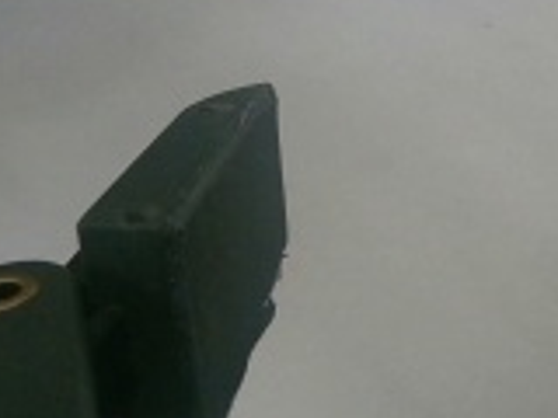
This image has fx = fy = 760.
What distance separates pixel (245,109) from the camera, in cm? 9.6 cm
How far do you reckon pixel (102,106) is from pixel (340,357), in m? 0.136 m
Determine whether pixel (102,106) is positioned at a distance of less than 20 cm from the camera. No
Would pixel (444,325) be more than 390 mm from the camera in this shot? No
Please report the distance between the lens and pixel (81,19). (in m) 0.323 m
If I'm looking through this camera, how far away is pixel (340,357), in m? 0.206 m
